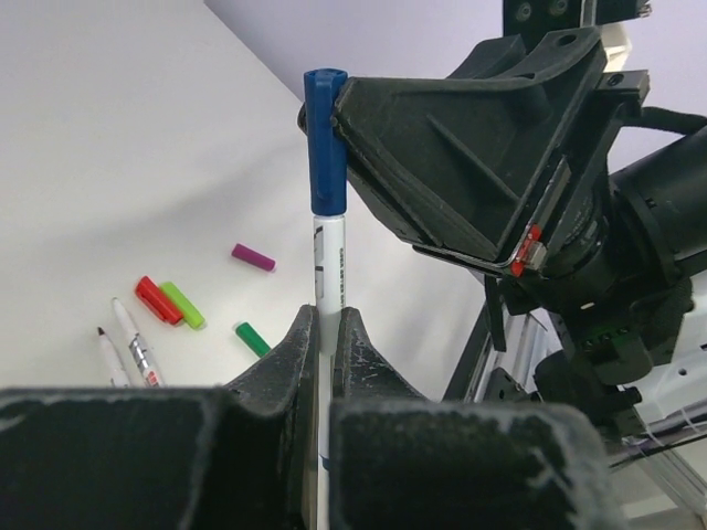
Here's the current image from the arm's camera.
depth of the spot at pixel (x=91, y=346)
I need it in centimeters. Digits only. 27.8
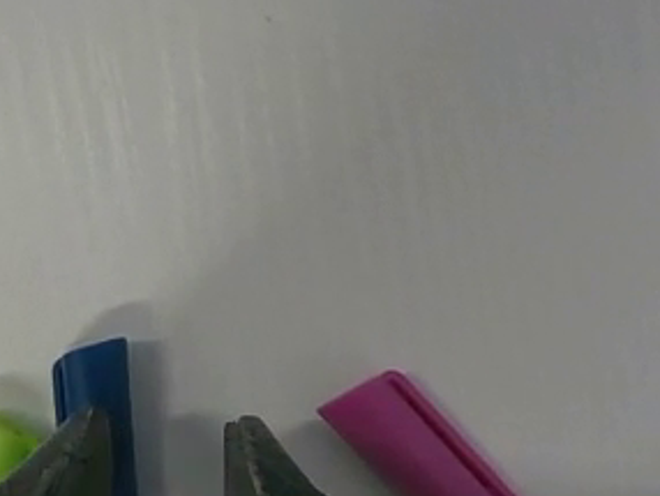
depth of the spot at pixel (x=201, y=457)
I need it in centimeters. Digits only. 15.7
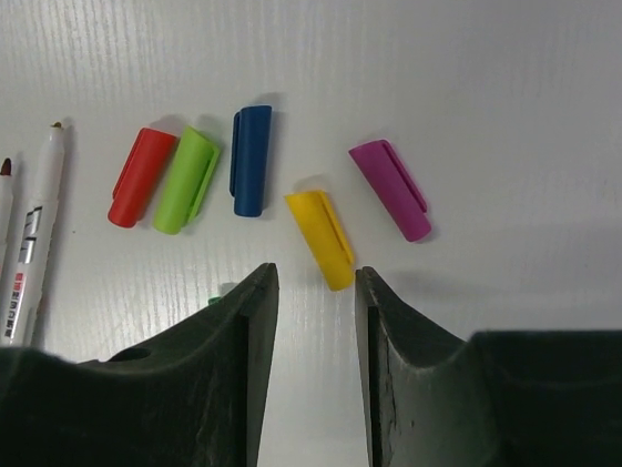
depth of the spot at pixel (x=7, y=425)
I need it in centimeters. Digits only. 3.8
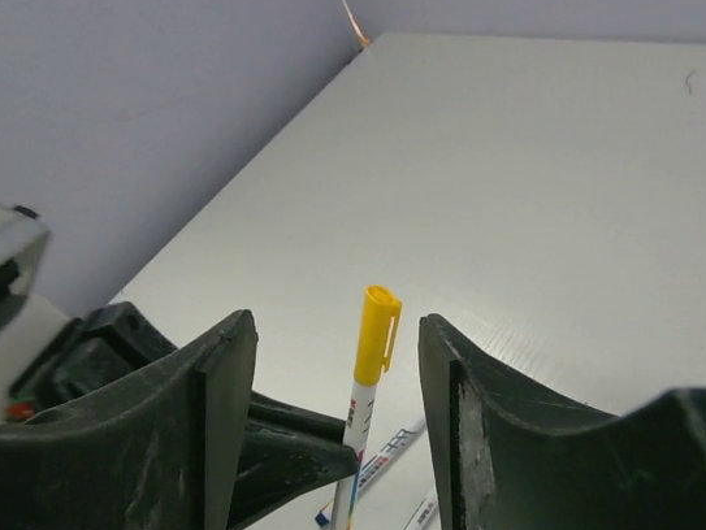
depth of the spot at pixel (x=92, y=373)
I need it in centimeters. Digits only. 18.4
